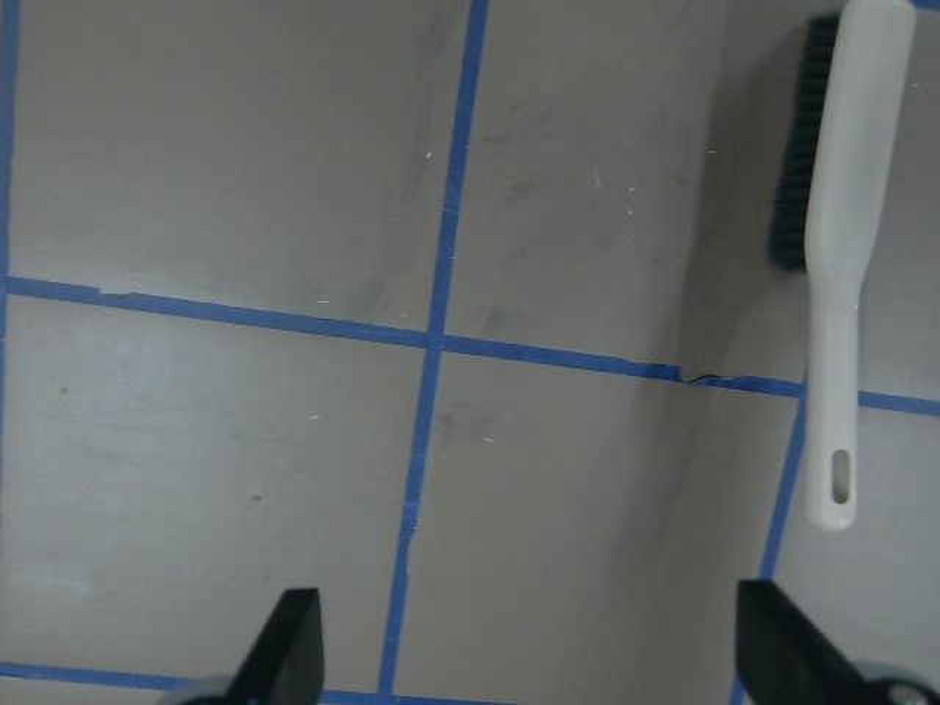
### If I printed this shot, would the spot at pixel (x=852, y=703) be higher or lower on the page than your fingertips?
lower

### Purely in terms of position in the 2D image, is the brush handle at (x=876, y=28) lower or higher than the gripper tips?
higher

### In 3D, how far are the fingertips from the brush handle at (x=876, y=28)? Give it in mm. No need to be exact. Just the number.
344

